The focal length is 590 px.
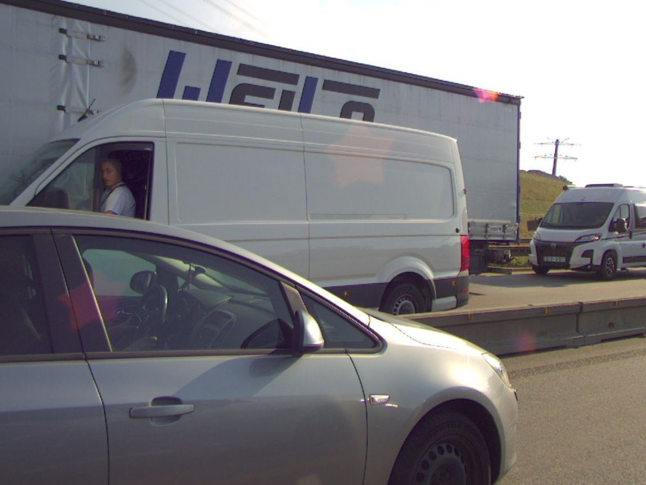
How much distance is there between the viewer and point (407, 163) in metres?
7.22

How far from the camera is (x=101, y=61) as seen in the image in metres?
7.33

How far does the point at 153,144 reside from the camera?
522 cm

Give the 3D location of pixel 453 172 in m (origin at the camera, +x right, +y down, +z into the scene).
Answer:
(1.66, -0.87, 7.77)

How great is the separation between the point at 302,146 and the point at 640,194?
1477 centimetres

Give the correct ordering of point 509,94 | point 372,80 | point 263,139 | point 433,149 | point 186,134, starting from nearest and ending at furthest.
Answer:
point 186,134
point 263,139
point 433,149
point 372,80
point 509,94

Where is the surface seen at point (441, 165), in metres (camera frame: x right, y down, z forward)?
(1.47, -0.94, 7.60)

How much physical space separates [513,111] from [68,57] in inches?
356

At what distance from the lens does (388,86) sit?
10.4 metres

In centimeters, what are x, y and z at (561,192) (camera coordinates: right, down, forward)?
(689, -142, 1803)

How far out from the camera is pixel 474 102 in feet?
39.1

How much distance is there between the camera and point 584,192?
17442 millimetres

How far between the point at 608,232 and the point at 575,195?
4.87 ft

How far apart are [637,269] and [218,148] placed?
16743 mm

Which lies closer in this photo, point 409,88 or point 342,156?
point 342,156

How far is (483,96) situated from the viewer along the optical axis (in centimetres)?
1212

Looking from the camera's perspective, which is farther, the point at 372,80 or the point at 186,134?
the point at 372,80

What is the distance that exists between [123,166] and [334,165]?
93.0 inches

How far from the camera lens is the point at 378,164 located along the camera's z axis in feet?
22.6

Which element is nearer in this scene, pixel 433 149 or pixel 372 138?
pixel 372 138

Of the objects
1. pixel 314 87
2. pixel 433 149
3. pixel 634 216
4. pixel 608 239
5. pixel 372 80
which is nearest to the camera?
pixel 433 149

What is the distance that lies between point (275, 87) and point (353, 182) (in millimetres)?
3038

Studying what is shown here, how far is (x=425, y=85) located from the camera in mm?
10974
